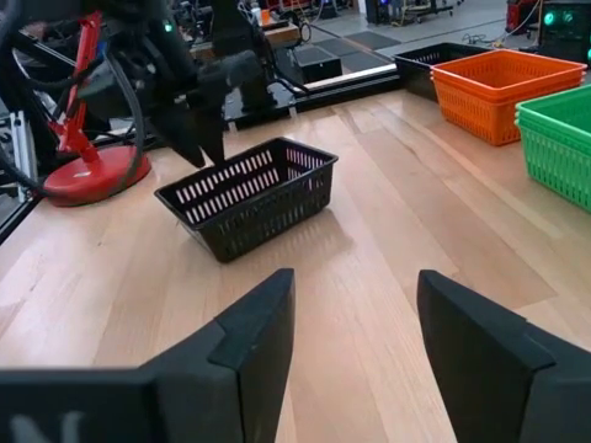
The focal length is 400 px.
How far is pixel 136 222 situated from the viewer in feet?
1.562

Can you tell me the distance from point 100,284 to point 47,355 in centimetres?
8.0

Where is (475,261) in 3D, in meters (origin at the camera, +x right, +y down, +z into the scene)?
(0.139, 0.031, 0.293)

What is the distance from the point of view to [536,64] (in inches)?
18.26

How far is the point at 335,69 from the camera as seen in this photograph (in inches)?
100.87

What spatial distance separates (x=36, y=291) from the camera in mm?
396

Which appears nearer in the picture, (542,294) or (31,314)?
(542,294)

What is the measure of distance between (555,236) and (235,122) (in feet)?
1.747

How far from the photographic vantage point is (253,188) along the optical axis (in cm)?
44.8

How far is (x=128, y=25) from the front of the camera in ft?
1.118

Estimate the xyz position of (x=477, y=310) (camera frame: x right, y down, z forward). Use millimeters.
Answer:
(36, 18, 76)

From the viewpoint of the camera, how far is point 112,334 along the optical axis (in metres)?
0.317

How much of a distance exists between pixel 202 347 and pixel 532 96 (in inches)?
18.39

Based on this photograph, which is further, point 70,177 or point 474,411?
point 70,177

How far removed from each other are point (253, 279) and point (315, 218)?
0.099 metres

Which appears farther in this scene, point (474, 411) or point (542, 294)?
point (542, 294)

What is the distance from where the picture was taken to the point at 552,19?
316.8cm
